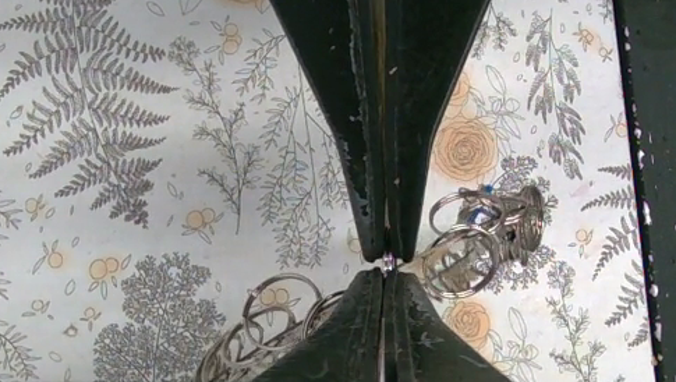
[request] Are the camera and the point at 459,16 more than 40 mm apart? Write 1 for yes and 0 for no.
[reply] 1
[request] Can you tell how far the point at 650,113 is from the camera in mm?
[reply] 367 mm.
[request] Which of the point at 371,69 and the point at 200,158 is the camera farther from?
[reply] The point at 200,158.
